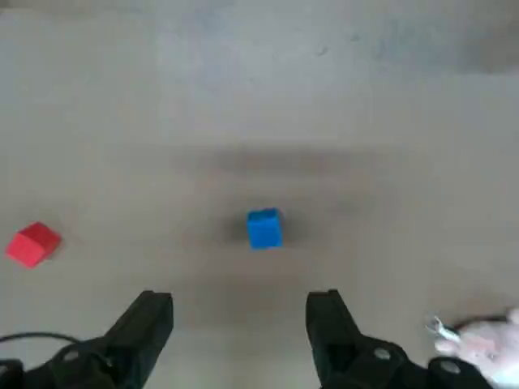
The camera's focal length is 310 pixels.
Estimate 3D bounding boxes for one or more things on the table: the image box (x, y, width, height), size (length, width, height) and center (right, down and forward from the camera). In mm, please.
1. blue cube: [247, 208, 35, 42], [40, 38, 34], [7, 39, 377] mm
2. red cube: [6, 222, 56, 46], [42, 39, 36], [-273, 61, 385] mm

